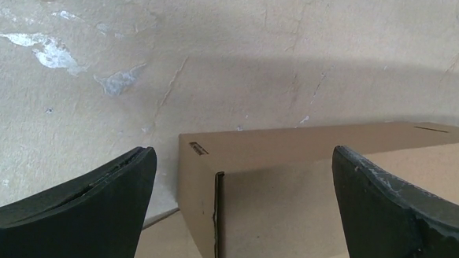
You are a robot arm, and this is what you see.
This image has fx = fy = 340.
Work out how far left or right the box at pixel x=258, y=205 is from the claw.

0.007 m right.

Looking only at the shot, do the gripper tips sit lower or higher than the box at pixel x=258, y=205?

Higher.

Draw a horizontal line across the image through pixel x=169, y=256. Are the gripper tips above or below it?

Above.

